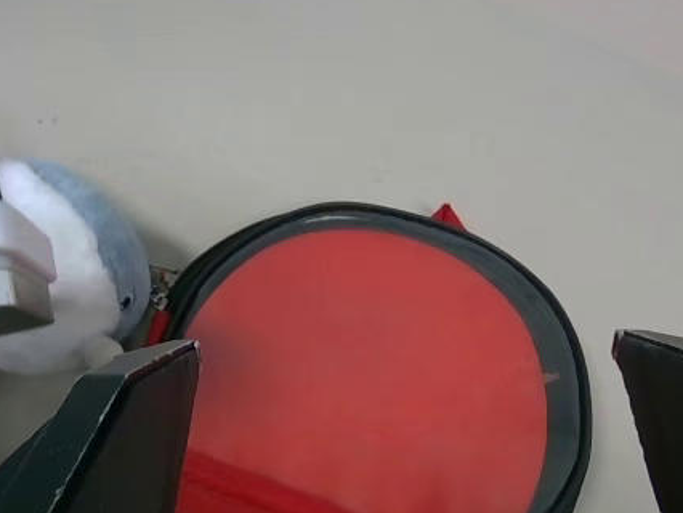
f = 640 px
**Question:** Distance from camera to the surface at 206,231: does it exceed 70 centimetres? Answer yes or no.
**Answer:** no

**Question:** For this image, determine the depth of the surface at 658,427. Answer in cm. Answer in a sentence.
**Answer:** The camera's distance to the surface at 658,427 comes out to 8.9 centimetres.

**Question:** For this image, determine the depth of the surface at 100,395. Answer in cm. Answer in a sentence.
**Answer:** The surface at 100,395 has a depth from the camera of 7.2 centimetres.

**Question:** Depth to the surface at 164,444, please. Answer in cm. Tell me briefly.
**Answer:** The surface at 164,444 sits 8.4 centimetres from the camera.

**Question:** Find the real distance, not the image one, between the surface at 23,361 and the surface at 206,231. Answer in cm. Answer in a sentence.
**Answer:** Measured point to point, the surface at 23,361 and the surface at 206,231 are 11.2 centimetres apart.

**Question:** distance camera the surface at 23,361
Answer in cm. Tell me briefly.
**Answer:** The surface at 23,361 sits 20.6 centimetres from the camera.

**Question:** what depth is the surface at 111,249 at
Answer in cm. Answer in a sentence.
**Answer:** From where the picture was taken, the surface at 111,249 is about 21.9 centimetres away.

